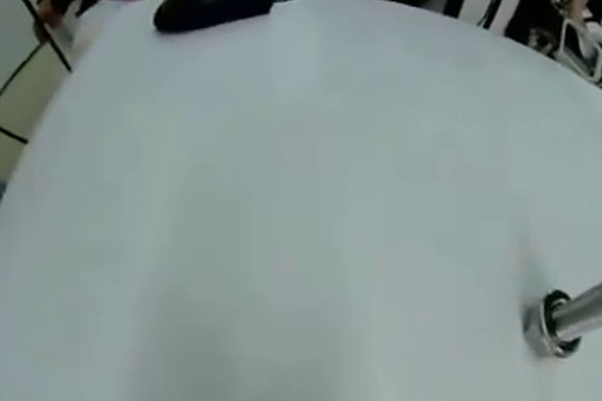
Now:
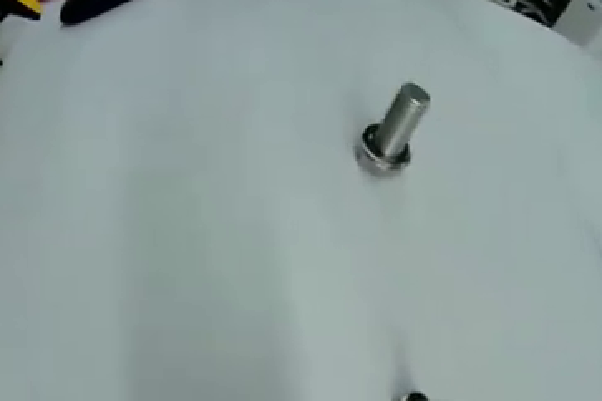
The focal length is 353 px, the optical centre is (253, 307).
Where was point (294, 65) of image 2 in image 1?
[462, 169]
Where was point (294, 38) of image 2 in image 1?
[457, 125]
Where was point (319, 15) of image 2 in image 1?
[477, 96]
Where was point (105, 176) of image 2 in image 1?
[208, 294]
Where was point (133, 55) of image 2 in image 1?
[254, 97]
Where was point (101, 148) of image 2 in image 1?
[205, 242]
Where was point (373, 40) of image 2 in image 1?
[534, 146]
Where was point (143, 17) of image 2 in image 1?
[265, 44]
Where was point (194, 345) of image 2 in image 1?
out of view
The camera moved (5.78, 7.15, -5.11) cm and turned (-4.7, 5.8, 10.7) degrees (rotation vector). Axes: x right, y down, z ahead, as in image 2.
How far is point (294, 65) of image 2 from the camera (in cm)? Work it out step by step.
In image 1: (462, 169)
Lens distortion: too large to triangulate
Estimated depth: about 22.9 cm
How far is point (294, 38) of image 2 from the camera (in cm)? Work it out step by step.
In image 1: (457, 125)
Lens distortion: too large to triangulate
Estimated depth: about 23.9 cm
